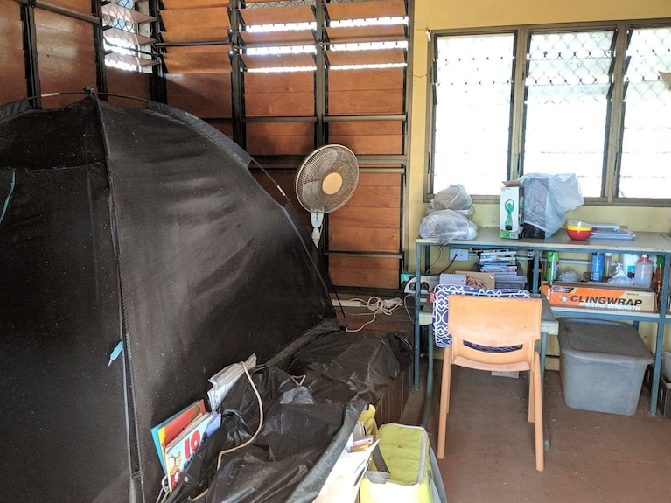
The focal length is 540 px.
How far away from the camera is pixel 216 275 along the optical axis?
2.18m

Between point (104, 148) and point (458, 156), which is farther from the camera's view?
point (458, 156)

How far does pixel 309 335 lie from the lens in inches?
110

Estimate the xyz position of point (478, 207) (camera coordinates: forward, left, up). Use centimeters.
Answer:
(342, -90, 28)

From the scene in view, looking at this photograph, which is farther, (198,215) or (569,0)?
(569,0)

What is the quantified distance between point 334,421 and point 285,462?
8.5 inches

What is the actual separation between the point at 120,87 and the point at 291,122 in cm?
115

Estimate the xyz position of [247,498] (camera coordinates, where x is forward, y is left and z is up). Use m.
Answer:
(1.55, 0.25, -0.71)

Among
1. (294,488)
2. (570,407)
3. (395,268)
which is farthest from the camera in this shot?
(395,268)

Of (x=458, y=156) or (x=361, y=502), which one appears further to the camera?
(x=458, y=156)

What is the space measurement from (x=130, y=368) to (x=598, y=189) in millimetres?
2846

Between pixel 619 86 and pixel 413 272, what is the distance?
5.39ft

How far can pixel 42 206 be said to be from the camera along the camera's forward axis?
184cm

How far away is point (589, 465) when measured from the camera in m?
2.46

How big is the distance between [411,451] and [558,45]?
2555 mm

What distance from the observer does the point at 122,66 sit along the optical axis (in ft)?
11.7

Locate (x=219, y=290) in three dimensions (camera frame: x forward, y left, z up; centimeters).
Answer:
(219, 47, -16)

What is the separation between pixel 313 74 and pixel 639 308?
2417 mm

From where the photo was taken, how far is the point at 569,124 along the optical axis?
3.27 meters

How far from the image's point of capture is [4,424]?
1.73 m

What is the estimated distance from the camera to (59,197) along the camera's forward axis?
182 cm

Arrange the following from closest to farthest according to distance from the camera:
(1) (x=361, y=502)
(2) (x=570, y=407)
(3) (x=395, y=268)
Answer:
(1) (x=361, y=502), (2) (x=570, y=407), (3) (x=395, y=268)

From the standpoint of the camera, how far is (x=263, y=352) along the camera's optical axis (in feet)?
7.88
